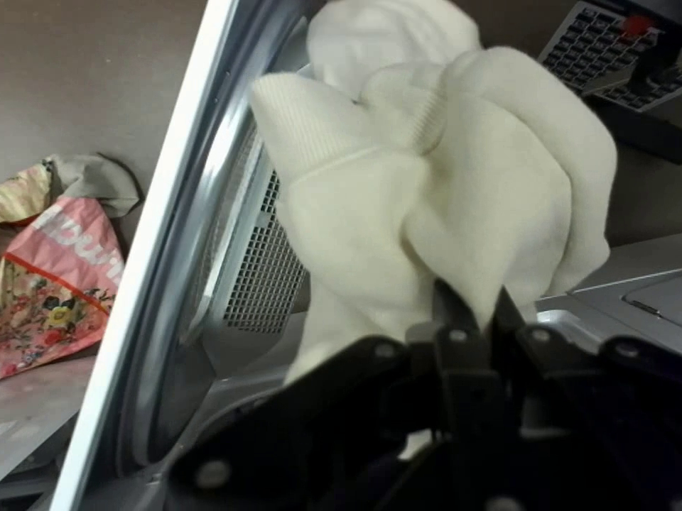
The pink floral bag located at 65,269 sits 1101 millimetres from the camera.
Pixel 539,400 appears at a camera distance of 115 millimetres.
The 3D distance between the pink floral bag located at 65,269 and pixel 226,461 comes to 1149 millimetres.
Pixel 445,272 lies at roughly 154 millimetres from the camera.
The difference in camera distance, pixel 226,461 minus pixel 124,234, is -1099 millimetres.
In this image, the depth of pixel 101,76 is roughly 1117 millimetres.
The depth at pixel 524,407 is 125 millimetres.
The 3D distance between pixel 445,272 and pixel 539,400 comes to 50 millimetres.
